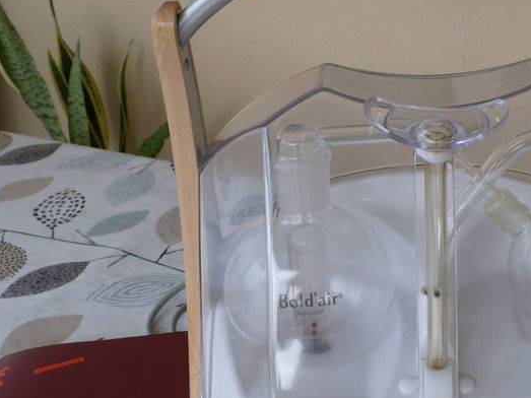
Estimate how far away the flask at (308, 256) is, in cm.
65.7
